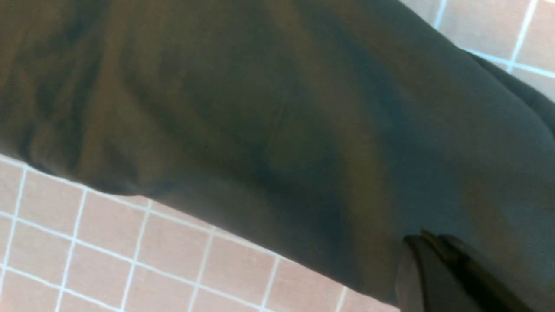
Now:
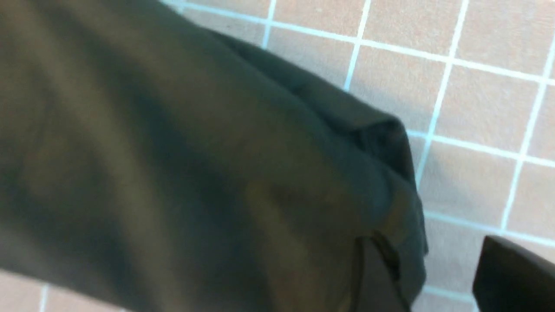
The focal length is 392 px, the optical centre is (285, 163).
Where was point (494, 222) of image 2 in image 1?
out of view
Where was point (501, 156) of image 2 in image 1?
out of view
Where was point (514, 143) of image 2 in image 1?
out of view
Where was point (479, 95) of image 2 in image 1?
out of view
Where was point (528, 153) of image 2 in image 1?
out of view
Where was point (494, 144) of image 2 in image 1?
out of view
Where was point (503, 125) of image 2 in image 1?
out of view
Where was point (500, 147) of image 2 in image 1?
out of view
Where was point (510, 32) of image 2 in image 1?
out of view
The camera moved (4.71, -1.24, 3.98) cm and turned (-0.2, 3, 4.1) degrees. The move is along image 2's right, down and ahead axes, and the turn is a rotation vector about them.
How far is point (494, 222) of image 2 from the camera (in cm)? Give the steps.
Match in image 1: out of view, so can't triangulate
Depth by eye ≈ 20.8 cm
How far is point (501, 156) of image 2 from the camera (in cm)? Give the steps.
Match in image 1: out of view, so can't triangulate
Depth by eye ≈ 20.4 cm
